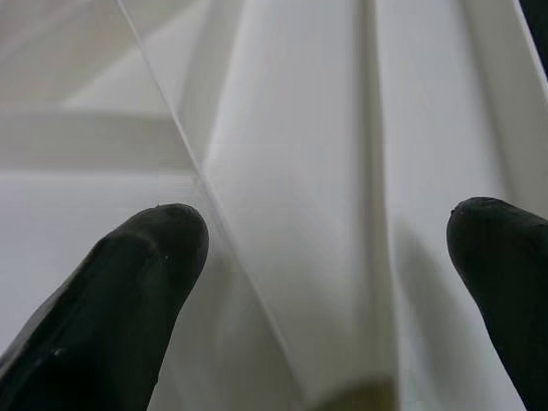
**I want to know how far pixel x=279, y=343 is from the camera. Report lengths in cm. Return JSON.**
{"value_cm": 11.5}

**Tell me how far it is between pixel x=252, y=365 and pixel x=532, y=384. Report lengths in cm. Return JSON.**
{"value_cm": 6.6}

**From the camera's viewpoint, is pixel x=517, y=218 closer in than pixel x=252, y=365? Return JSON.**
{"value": true}

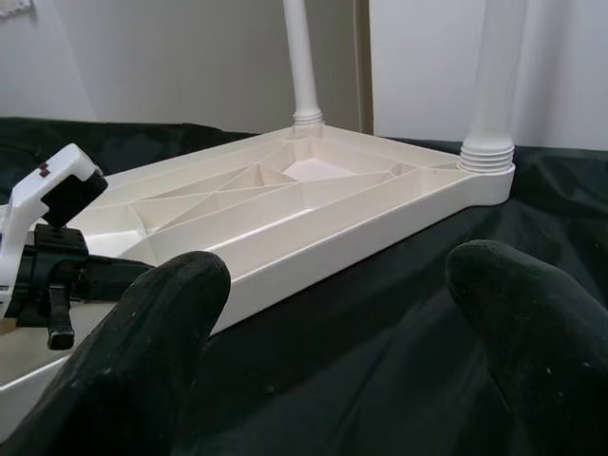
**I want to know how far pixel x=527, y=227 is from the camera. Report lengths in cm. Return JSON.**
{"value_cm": 36.3}

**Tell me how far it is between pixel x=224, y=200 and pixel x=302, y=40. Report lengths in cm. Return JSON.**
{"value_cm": 28.9}

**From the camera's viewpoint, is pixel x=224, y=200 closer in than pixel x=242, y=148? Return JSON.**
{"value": true}

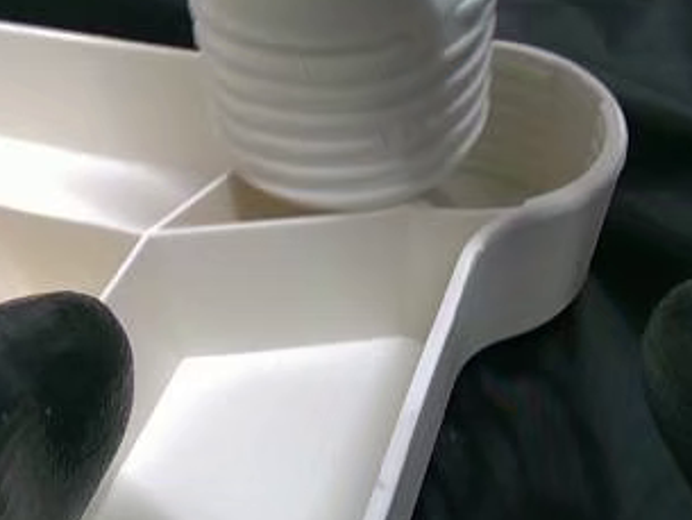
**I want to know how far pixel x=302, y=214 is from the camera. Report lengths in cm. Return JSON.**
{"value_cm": 16.5}

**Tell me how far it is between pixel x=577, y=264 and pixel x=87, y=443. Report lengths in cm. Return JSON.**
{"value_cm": 11.5}

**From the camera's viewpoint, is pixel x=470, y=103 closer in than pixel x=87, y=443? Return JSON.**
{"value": false}

